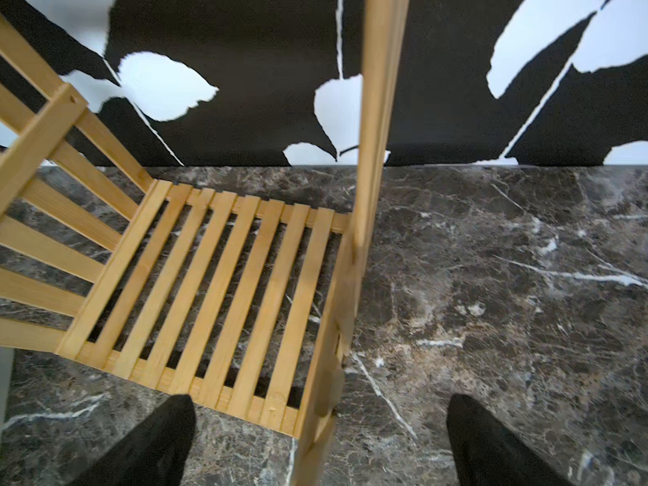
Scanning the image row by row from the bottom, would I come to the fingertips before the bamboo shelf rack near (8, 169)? Yes
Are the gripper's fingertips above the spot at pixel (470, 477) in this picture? Yes
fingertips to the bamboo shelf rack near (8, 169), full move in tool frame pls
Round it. Left 0.24 m, up 0.05 m, forward 0.15 m
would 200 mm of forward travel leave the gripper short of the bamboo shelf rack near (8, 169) No
